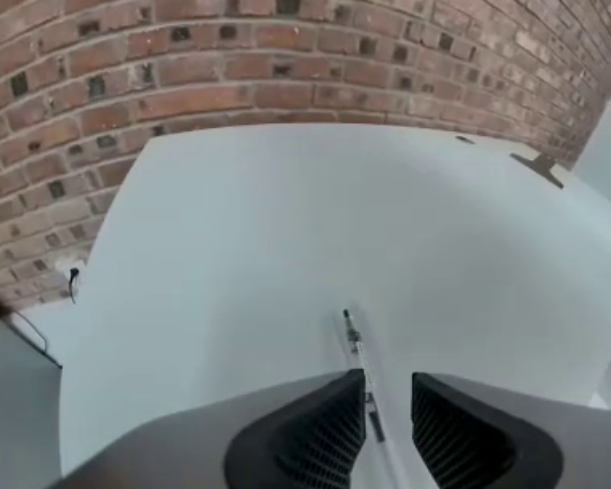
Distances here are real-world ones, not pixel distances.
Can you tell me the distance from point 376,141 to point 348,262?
0.339 metres

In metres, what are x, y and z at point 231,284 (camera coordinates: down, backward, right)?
(0.031, -0.200, -0.060)

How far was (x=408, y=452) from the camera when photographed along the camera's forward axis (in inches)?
4.05

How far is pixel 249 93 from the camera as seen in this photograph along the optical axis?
47.2cm

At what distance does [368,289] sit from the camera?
0.631 ft

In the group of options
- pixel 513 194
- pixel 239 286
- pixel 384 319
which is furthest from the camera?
pixel 513 194

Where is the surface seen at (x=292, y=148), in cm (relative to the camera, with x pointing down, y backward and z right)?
(-15.9, -40.2, -2.6)

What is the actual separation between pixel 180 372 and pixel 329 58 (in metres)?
0.568

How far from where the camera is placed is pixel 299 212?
270 millimetres

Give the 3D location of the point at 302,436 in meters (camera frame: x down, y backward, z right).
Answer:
(0.057, -0.063, -0.005)

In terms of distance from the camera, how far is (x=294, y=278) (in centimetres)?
20.4

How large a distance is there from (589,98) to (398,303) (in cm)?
153.6

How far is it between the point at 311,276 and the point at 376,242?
0.076 meters

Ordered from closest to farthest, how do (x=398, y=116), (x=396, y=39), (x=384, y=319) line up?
1. (x=384, y=319)
2. (x=396, y=39)
3. (x=398, y=116)

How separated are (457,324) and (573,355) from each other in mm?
128

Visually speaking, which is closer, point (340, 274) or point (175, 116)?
point (340, 274)

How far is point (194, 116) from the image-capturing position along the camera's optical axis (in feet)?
1.561

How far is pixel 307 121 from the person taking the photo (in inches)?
21.04

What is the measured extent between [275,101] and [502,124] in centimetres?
76.2

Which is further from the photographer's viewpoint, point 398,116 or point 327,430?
point 398,116

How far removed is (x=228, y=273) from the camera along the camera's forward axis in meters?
0.208

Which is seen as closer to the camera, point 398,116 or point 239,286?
point 239,286

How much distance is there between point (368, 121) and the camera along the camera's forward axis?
55.9 cm
